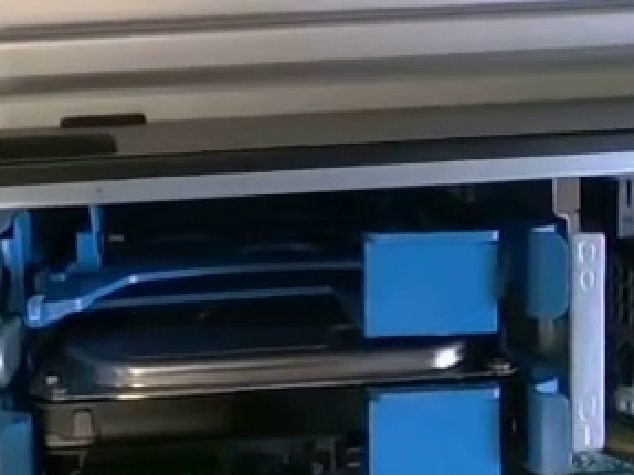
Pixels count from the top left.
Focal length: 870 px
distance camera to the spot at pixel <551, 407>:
178 millimeters
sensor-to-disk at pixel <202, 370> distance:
180 millimeters
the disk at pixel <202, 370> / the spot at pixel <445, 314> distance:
50 millimeters
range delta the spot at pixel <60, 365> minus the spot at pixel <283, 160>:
28 millimeters
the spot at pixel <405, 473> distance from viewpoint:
181 millimeters
